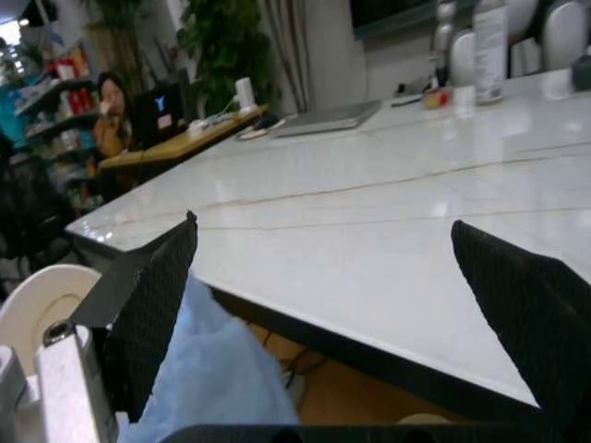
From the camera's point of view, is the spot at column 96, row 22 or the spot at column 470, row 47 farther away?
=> the spot at column 96, row 22
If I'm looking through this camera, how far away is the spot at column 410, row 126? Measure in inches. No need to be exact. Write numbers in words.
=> twenty-five inches
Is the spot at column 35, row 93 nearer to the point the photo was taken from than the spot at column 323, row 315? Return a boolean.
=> false
